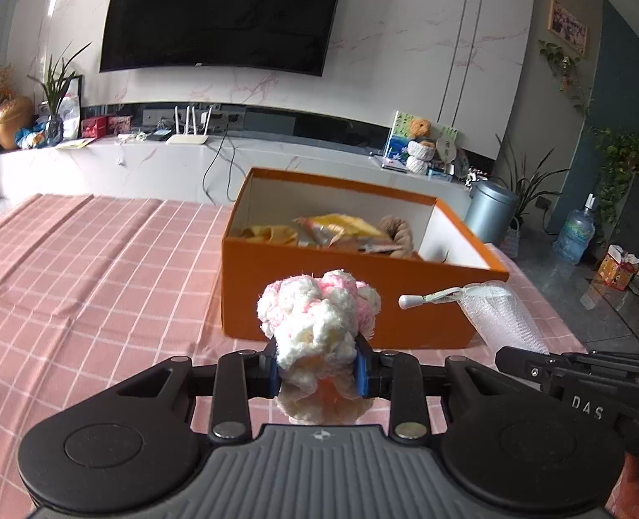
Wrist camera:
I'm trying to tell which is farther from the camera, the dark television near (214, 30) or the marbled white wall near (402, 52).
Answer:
the marbled white wall
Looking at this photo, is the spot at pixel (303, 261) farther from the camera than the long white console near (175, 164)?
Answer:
no
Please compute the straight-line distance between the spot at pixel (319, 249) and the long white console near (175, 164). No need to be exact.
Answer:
around 134 cm
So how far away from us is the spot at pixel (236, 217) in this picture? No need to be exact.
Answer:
around 31 cm
